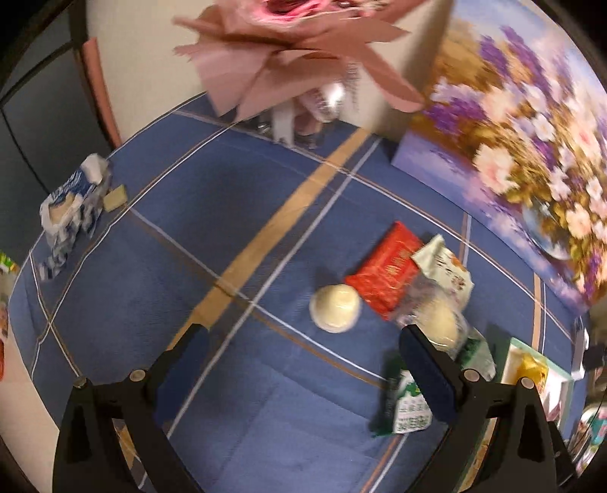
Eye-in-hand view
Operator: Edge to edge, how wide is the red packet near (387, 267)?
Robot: Around 5.3 cm across.
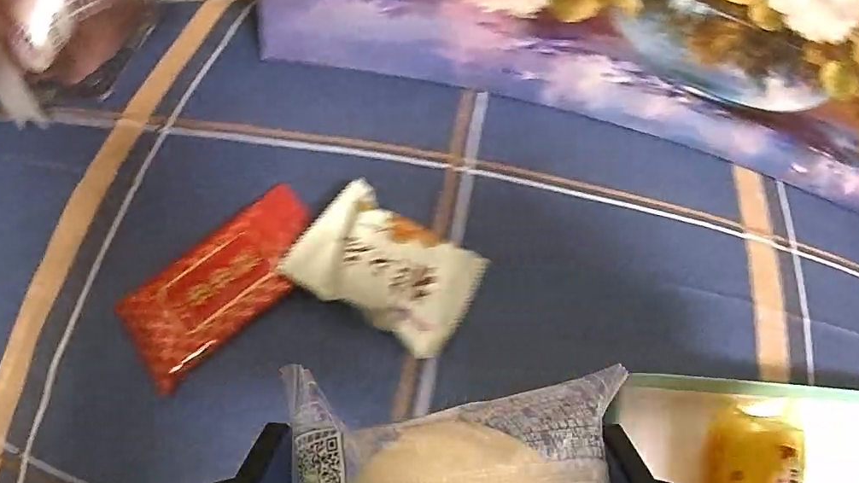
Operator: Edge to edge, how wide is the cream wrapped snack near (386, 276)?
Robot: Around 5.3 cm across.
